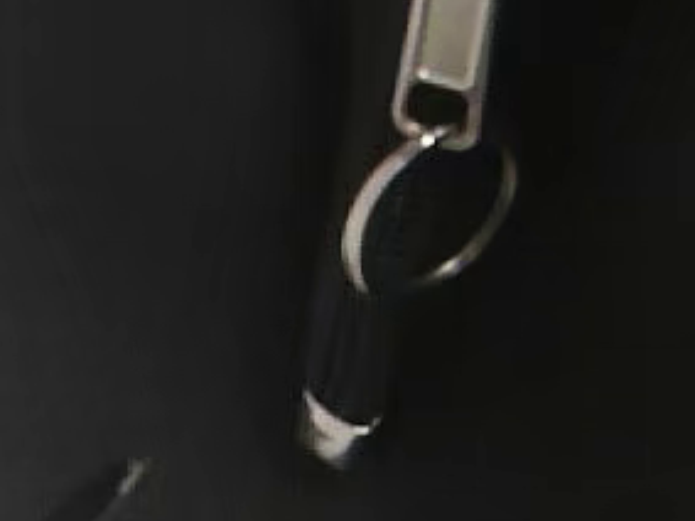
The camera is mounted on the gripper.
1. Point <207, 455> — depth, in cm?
about 16.1 centimeters
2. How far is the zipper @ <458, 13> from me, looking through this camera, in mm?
about 116 millimeters
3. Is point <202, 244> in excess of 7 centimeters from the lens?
yes
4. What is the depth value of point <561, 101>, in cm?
about 11.7 centimeters
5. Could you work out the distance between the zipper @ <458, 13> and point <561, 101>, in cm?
about 1.3 centimeters
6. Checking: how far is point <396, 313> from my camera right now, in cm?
about 13.5 centimeters
